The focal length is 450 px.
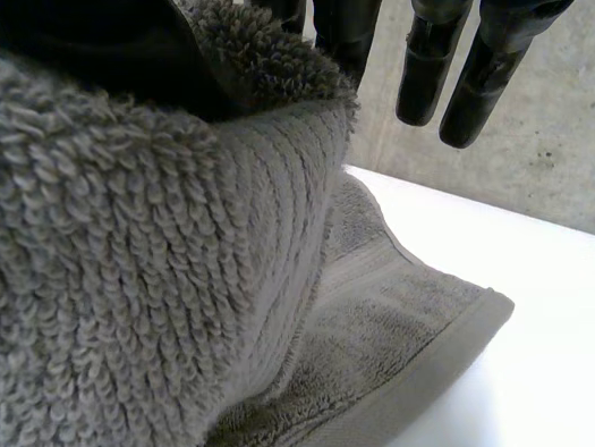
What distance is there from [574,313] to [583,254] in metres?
0.14

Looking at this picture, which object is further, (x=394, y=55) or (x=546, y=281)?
(x=394, y=55)

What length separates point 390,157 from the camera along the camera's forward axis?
2.114 ft

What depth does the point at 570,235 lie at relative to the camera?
513 millimetres

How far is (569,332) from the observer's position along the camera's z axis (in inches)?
13.17

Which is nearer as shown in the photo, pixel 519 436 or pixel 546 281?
pixel 519 436

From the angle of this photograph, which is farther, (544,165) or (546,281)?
(544,165)

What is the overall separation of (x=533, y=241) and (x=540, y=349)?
20.5 cm

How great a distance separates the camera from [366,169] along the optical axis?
66.5cm

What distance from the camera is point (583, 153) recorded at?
1.717 feet

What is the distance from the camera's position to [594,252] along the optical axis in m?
0.48

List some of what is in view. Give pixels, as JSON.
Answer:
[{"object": "towel", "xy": [96, 289]}]

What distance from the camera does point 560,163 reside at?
1.761 feet

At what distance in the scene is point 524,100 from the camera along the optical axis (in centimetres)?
54.3

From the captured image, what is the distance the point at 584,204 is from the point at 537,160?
0.241ft

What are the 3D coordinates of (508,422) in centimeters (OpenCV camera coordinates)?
(12.2, 11.5, 25.6)

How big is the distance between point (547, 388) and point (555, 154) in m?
0.35

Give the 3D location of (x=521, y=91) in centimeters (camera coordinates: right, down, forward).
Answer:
(26.7, -15.7, 54.2)
